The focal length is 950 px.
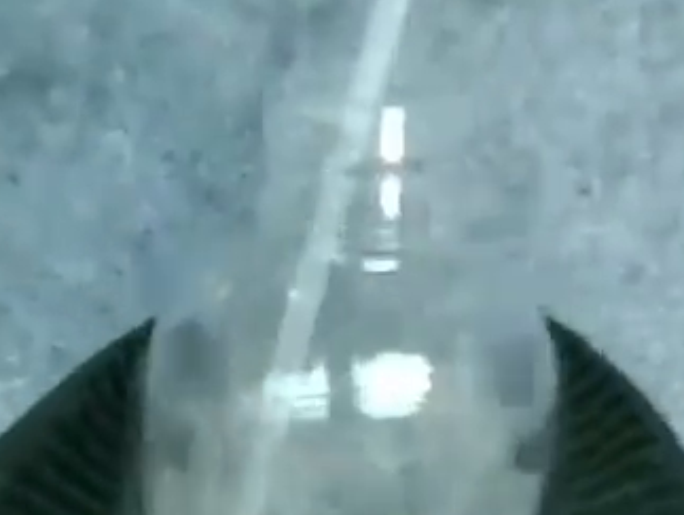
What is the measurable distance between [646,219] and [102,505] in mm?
69

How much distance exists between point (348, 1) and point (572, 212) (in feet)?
0.122

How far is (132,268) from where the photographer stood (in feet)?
0.379

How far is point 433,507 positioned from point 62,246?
0.057 m

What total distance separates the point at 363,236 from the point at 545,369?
0.096 ft

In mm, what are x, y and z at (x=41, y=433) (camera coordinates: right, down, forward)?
(-31, 18, 101)

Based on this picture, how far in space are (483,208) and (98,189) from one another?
0.046 m

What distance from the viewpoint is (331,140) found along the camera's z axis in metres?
0.110

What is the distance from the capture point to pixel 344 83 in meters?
0.107

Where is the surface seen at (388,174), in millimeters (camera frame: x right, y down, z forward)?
(5, -10, 112)

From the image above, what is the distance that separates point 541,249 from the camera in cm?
11.7

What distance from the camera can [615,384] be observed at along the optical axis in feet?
0.354

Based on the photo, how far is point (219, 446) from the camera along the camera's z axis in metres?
0.120

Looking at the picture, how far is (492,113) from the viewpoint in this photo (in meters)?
0.109

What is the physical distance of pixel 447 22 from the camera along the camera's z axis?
4.12 inches

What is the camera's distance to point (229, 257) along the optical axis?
0.379 feet

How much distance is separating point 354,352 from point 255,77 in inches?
1.48

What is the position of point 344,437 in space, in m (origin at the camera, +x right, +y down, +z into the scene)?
(0.000, 0.022, 0.121)
